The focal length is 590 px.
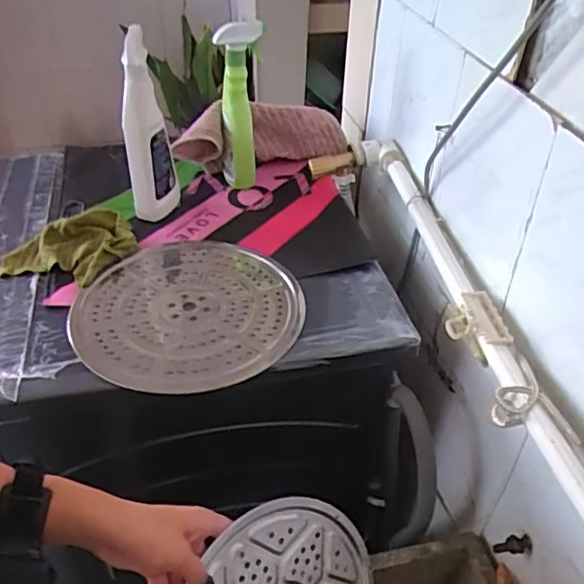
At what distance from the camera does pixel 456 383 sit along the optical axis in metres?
0.797

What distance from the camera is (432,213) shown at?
759mm

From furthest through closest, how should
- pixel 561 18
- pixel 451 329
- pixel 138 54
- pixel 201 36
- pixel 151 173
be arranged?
pixel 201 36 > pixel 151 173 > pixel 138 54 > pixel 451 329 > pixel 561 18

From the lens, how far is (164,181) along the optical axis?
2.796ft

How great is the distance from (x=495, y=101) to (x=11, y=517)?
0.578 meters

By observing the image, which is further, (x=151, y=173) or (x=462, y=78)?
(x=151, y=173)

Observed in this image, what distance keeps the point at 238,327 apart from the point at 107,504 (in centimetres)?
28.8

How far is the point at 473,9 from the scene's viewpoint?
0.821 meters

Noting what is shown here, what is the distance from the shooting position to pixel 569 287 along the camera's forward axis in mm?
543

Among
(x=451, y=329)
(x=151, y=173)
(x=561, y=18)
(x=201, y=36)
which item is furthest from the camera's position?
(x=201, y=36)

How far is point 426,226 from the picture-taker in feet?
2.482

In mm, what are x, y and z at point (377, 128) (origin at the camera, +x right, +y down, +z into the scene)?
(141, -268, 969)

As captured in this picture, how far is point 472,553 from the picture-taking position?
0.759 m

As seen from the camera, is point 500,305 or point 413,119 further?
point 413,119

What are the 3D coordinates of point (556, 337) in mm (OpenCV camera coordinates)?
(259, 44, 577)

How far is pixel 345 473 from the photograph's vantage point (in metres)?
0.851

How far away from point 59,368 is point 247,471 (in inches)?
12.13

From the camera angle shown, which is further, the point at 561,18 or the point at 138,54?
the point at 138,54

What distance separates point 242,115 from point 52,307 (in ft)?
1.276

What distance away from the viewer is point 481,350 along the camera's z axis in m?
0.618

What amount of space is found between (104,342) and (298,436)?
27.8 centimetres

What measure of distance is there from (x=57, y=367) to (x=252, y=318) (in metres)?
0.228

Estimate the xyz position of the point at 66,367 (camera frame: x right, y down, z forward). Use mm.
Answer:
(-246, 82, 645)
